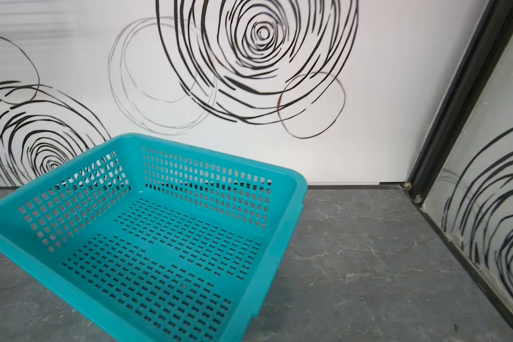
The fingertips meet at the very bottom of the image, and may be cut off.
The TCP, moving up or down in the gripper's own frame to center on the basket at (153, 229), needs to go 5.9 inches down.
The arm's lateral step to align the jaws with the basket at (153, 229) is 4.7 inches to the left.
